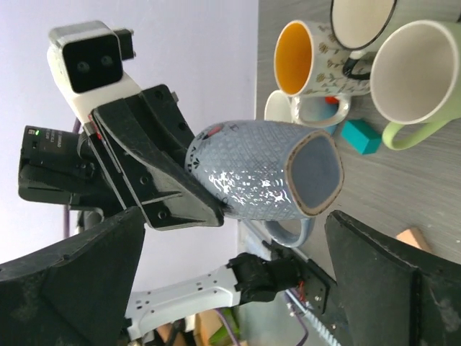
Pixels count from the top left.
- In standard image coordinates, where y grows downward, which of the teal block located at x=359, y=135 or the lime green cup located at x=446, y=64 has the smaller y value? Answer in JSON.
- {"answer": "the lime green cup"}
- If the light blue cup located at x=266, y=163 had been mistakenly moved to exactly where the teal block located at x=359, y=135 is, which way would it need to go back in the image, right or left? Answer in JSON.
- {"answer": "left"}
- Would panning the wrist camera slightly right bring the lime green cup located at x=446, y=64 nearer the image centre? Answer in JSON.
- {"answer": "yes"}
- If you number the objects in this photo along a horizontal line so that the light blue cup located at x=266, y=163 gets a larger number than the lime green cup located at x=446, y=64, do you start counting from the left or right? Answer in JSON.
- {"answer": "right"}
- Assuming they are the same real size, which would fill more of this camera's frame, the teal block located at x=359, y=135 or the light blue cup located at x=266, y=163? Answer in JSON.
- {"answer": "the light blue cup"}
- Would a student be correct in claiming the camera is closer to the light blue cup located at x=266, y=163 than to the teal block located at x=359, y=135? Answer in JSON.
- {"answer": "yes"}
